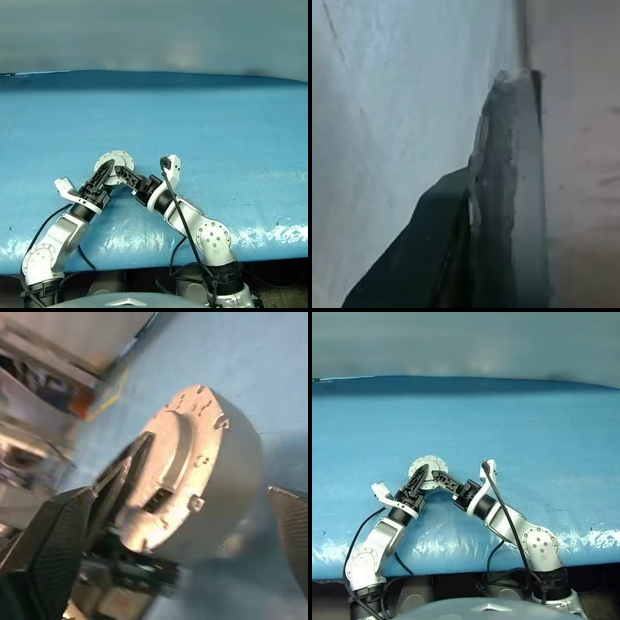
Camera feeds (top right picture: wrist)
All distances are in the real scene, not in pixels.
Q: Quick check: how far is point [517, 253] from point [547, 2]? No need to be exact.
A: About 38 mm.
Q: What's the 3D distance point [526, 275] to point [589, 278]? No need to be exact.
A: About 10 mm.
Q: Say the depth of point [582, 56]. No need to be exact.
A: About 74 mm.
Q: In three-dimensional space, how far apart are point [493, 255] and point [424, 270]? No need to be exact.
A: About 9 mm.
